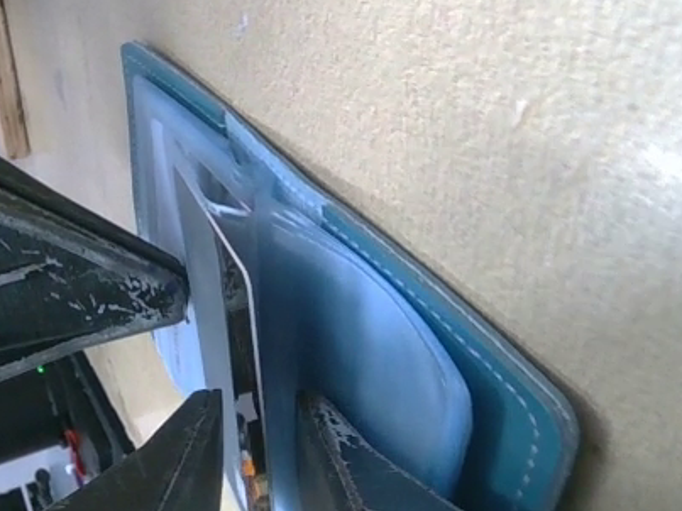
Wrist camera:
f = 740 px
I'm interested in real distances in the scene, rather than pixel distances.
direct distance pixel 22,506–pixel 630,371:
18.6 inches
direct distance pixel 220,276–pixel 92,256:
1.5 inches
direct distance pixel 193,308–pixel 391,384:
3.1 inches
pixel 391,384 depth estimate:
4.6 inches
pixel 220,276 observed depth:
6.0 inches
which farther pixel 630,371 or pixel 22,506:
pixel 22,506
which nearer pixel 193,308 or pixel 285,456:
pixel 285,456
pixel 92,256 distance from lens:
6.7 inches
